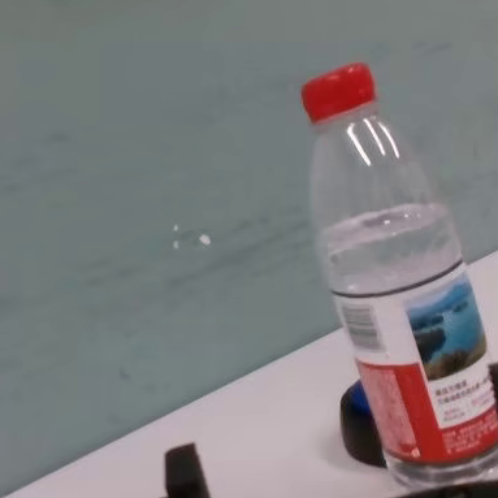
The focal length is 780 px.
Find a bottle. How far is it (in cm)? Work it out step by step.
Position in the image: (388, 241)
Endpoints: (334, 300), (462, 260)
Size in the image = sqrt((462 - 334)**2 + (300 - 260)**2) = 134 px
Real size ~ 6.0 cm
Distance = focal length * real size / size in the image = 780 * 6.0 / 134 = 34.9 cm
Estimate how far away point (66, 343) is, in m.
0.610
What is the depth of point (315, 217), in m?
0.375
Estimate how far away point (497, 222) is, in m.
0.774
